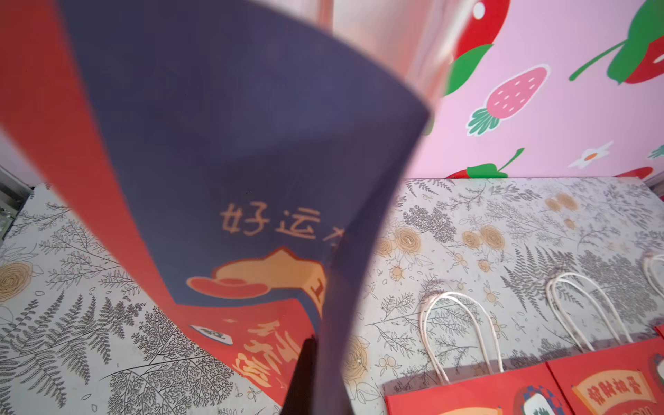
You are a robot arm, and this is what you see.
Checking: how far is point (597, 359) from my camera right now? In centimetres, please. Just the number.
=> 27.5
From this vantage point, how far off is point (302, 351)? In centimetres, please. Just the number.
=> 8.2
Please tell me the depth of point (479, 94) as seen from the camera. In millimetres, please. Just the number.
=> 285
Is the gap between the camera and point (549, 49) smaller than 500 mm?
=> yes
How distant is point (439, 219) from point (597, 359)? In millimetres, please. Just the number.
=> 229
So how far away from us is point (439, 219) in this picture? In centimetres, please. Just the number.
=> 35.3
